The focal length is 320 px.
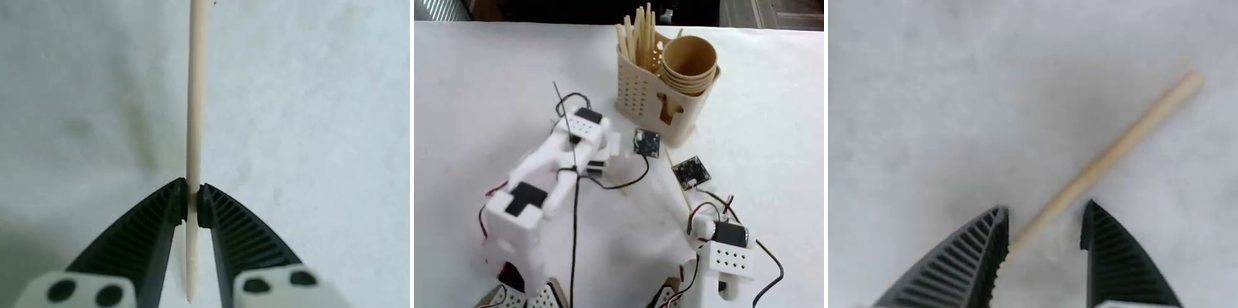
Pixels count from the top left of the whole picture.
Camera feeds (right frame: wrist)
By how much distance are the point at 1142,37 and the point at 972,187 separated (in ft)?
0.28

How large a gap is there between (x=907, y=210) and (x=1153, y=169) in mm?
106

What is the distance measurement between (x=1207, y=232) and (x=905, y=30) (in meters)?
0.14

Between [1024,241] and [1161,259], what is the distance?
0.192ft

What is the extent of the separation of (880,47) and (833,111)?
0.04m

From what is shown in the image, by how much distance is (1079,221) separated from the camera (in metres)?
0.14

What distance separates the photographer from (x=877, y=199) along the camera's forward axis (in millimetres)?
143

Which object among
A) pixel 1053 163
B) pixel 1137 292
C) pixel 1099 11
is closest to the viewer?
pixel 1137 292

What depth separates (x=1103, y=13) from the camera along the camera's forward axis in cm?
10.7

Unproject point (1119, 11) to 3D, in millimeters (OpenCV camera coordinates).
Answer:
(28, -47, 106)

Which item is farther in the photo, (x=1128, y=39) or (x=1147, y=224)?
(x=1147, y=224)

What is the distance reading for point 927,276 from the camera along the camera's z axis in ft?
0.30

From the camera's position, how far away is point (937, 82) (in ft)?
0.40

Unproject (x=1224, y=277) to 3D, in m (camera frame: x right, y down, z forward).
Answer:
(0.080, 0.051, 0.135)

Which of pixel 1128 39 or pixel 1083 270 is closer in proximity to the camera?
pixel 1128 39

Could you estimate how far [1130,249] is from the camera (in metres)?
0.10

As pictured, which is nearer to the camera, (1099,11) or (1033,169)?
(1099,11)

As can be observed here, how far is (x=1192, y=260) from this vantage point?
0.13 metres

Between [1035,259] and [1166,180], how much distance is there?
0.07 m

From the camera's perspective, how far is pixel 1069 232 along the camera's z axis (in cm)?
13.7

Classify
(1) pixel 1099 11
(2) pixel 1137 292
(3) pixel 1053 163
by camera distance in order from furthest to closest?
(3) pixel 1053 163
(1) pixel 1099 11
(2) pixel 1137 292

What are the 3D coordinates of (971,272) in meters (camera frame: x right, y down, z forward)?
(-0.018, 0.034, 0.093)

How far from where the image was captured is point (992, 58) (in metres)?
0.12
